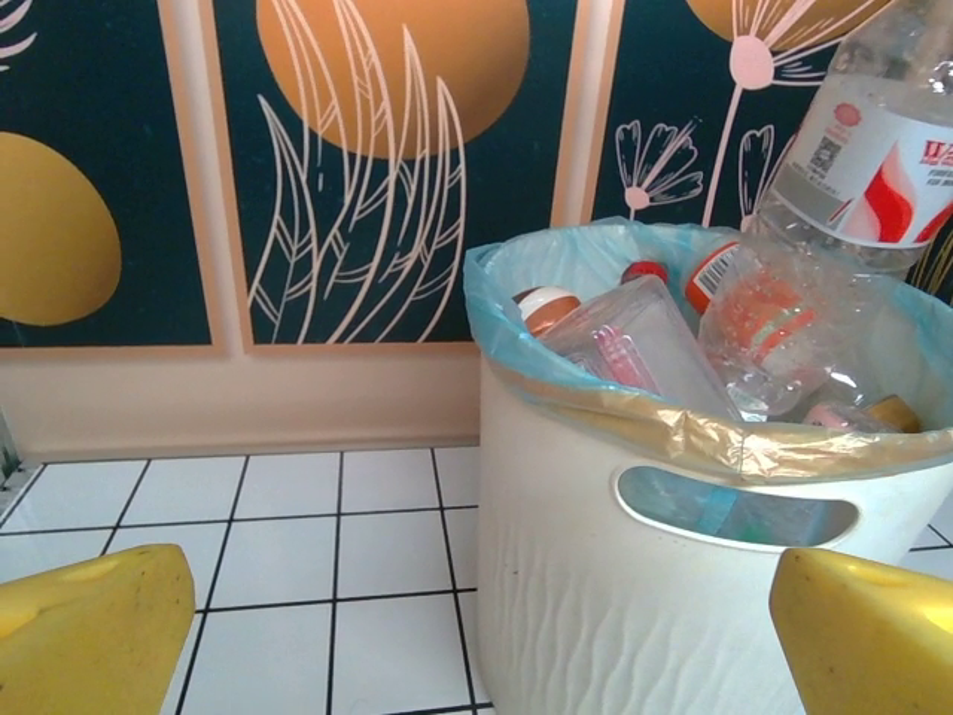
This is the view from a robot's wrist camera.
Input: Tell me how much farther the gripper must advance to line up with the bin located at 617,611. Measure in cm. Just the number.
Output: 12.8
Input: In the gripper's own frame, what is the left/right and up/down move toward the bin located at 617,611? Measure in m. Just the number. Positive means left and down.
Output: -0.066, 0.158
